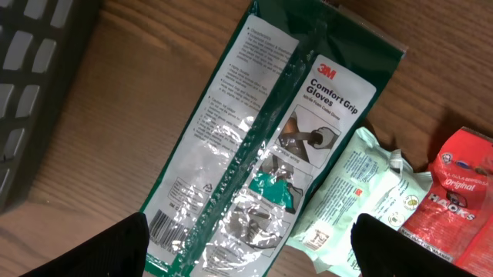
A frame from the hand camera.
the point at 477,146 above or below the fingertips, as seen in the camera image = above
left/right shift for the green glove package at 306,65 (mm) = right: 50
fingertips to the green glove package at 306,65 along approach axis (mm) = 146
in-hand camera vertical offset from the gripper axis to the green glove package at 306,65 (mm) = up: 35
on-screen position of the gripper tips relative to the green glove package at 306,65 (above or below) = below
